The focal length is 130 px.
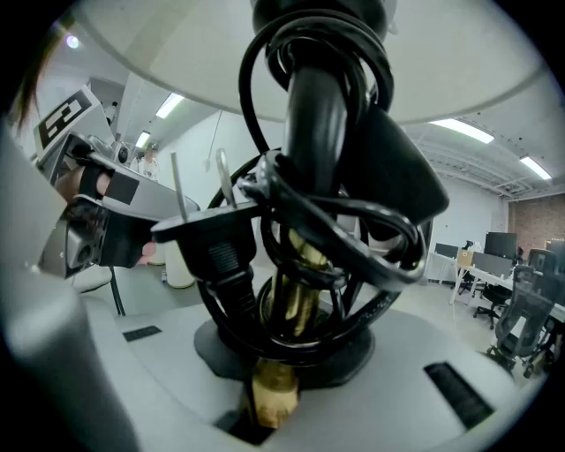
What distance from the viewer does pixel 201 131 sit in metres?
1.55

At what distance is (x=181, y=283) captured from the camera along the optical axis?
3.068 ft

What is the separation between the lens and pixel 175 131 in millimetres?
2004

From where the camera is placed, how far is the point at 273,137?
1026 millimetres

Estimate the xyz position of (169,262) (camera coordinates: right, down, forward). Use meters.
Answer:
(-0.997, 0.325, 0.915)

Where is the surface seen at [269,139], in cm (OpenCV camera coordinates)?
(-13.0, -75.0, 104.1)

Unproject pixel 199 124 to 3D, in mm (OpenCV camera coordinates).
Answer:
(-1326, -1570, 1587)

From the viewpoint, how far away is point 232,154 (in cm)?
123.6

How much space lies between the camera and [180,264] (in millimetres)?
948

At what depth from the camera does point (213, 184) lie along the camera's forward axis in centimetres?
135.7

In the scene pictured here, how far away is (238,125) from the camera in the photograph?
3.996ft

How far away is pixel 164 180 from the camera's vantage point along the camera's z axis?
1.42 metres
